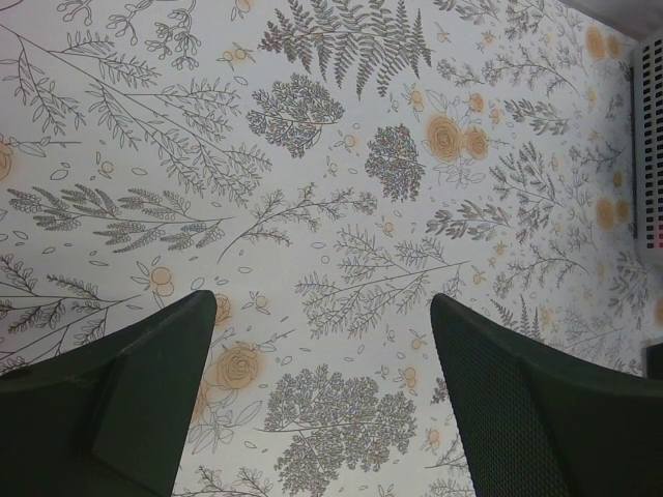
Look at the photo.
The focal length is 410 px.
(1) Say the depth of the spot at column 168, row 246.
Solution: 23.8 cm
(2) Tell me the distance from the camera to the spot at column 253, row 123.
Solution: 26.6 cm
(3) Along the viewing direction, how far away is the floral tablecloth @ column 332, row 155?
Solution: 29.4 cm
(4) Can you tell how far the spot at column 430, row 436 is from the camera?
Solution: 32.9 cm
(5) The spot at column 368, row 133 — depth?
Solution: 31.0 cm
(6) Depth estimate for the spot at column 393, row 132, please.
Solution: 32.2 cm
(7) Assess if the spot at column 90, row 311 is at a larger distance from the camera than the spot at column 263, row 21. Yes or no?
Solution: no
